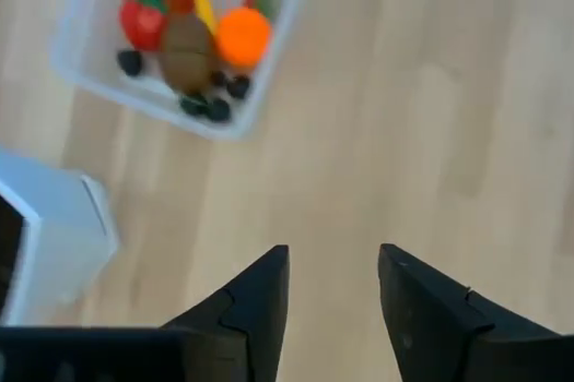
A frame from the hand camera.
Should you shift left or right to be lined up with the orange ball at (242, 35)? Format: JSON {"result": "left"}
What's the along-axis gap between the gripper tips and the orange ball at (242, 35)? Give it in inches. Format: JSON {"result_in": 10.2}
